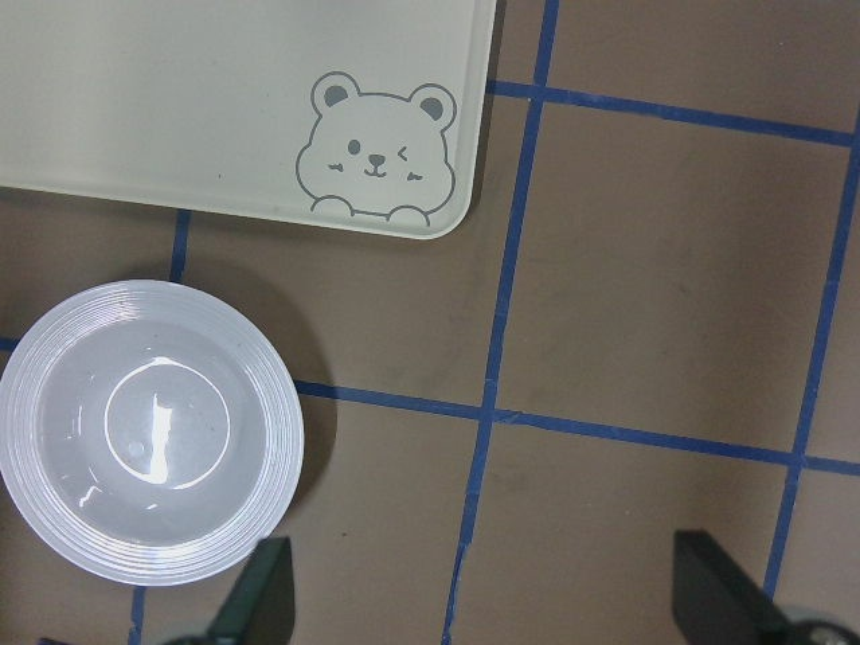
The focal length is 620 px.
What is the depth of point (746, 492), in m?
0.476
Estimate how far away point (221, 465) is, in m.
0.467
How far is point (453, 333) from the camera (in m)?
0.466
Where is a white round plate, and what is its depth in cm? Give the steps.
Position in the image: (153, 436)
Edges: (151, 281), (151, 585)
Size in the image = 585 - 281 = 304 px
Actual size: about 22.6 cm
Distance from the camera = focal length * actual size / size in the image = 620 * 22.6 / 304 = 46.1 cm
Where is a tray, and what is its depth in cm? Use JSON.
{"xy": [324, 113], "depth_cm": 44.9}
